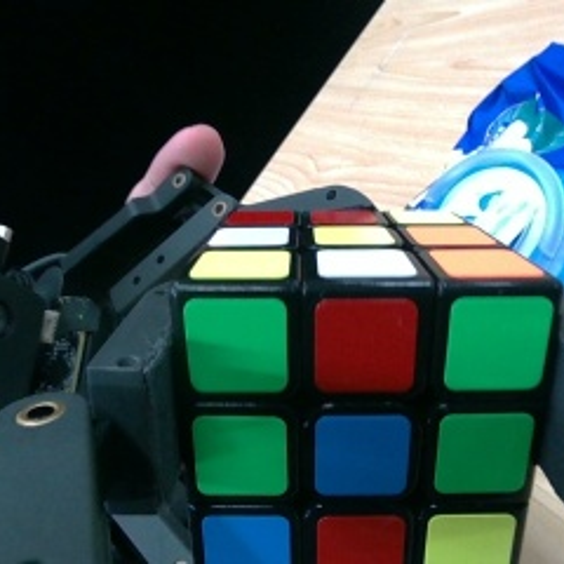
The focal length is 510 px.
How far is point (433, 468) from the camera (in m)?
0.079
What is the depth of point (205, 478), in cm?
8.0
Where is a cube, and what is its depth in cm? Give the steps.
Location: (363, 353)
Endpoints: (179, 386), (548, 386)
Size in pixels = 548 - 179 = 369 px
Actual size ≈ 5.5 cm
Depth = focal length × actual size / size in pixels = 510 × 5.5 / 369 = 7.6 cm
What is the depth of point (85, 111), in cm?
86.4
